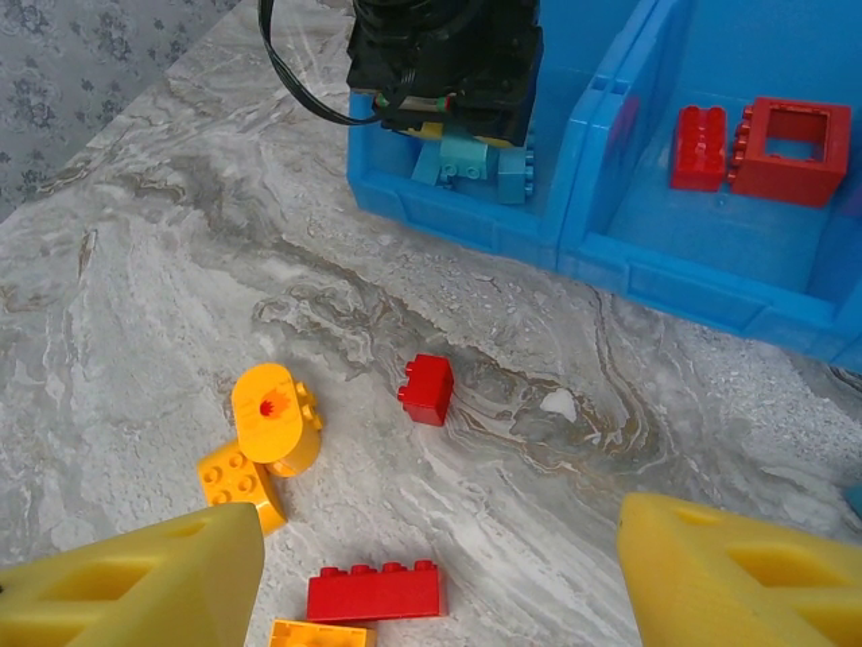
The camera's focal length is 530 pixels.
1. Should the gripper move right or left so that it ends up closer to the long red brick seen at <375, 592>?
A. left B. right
A. left
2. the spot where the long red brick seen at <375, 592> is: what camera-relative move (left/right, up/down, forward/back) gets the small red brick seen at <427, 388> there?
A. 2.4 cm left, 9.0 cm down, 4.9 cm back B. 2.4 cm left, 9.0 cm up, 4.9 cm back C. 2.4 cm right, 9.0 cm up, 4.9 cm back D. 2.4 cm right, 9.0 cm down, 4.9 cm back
A. 2.4 cm left, 9.0 cm down, 4.9 cm back
